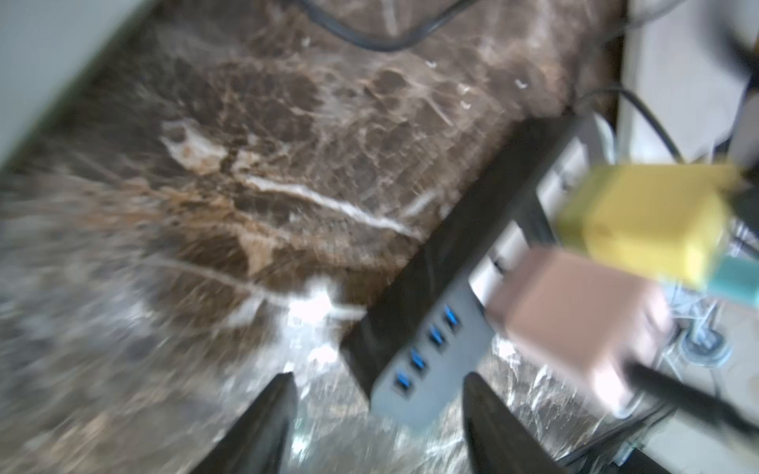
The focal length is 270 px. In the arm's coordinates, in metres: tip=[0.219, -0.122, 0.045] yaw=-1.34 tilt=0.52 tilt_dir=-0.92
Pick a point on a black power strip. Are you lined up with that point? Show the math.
Black power strip: at (417, 343)
Going straight down, the gripper lands at: (356, 356)
Offset right in the picture ≈ 0.021 m
Offset up in the picture ≈ 0.006 m
Picture right, in the arm's axes = (cos(yaw), sin(yaw)) = (cos(-1.34), sin(-1.34)) = (0.229, -0.973)
Picture up, in the arm's axes = (-sin(yaw), cos(yaw)) = (0.973, 0.229)
Move = offset right × picture right + offset up × picture up = 0.021 × (0.229, -0.973) + 0.006 × (0.973, 0.229) = (0.011, -0.019) m
New position = tip + move = (0.219, -0.122) + (0.011, -0.019) = (0.230, -0.141) m
Length of the move = √(0.011² + (-0.019)²) = 0.022 m
Lined up (within 0.02 m)? 0.022 ≥ 0.02, so no
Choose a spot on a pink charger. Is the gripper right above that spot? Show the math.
Pink charger: at (581, 315)
Going straight down, the gripper lands at: (356, 356)
Offset right in the picture ≈ 0.064 m
Offset up in the picture ≈ 0.024 m
Picture right, in the arm's axes = (cos(yaw), sin(yaw)) = (cos(-1.34), sin(-1.34)) = (0.229, -0.973)
Picture up, in the arm's axes = (-sin(yaw), cos(yaw)) = (0.973, 0.229)
Move = offset right × picture right + offset up × picture up = 0.064 × (0.229, -0.973) + 0.024 × (0.973, 0.229) = (0.038, -0.057) m
New position = tip + move = (0.219, -0.122) + (0.038, -0.057) = (0.257, -0.179) m
Length of the move = √(0.038² + (-0.057)²) = 0.069 m
Lined up (within 0.02 m)? 0.069 ≥ 0.02, so no
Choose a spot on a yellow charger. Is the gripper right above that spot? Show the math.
Yellow charger: at (644, 216)
Going straight down, the gripper lands at: (356, 356)
Offset right in the picture ≈ 0.095 m
Offset up in the picture ≈ 0.054 m
Picture right, in the arm's axes = (cos(yaw), sin(yaw)) = (cos(-1.34), sin(-1.34)) = (0.229, -0.973)
Picture up, in the arm's axes = (-sin(yaw), cos(yaw)) = (0.973, 0.229)
Move = offset right × picture right + offset up × picture up = 0.095 × (0.229, -0.973) + 0.054 × (0.973, 0.229) = (0.074, -0.080) m
New position = tip + move = (0.219, -0.122) + (0.074, -0.080) = (0.293, -0.202) m
Length of the move = √(0.074² + (-0.080)²) = 0.109 m
Lined up (within 0.02 m)? 0.109 ≥ 0.02, so no
